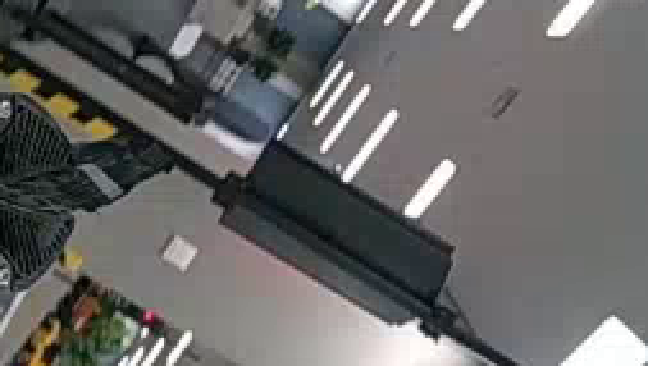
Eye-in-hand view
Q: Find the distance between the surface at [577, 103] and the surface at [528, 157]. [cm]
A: about 38.1 centimetres
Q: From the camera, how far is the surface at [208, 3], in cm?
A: about 536.5 centimetres
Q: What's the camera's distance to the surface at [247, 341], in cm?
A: about 244.4 centimetres
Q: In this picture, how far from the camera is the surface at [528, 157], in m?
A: about 3.403 metres
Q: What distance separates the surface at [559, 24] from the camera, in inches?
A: about 158.9 inches
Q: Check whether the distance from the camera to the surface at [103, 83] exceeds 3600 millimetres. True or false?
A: false
